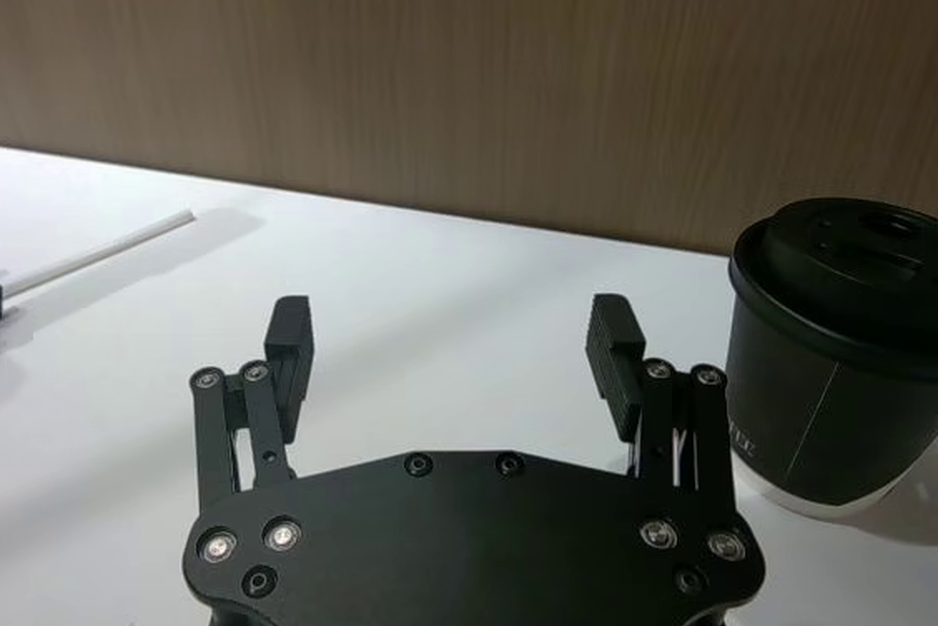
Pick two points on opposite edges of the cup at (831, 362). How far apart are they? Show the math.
True size ≈ 11.3 cm
Opposite edges: (831, 198), (831, 505)
Size in pixels = 505 - 198 = 307 px
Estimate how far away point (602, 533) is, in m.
0.11
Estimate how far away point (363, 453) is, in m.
0.29
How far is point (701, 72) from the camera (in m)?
0.36
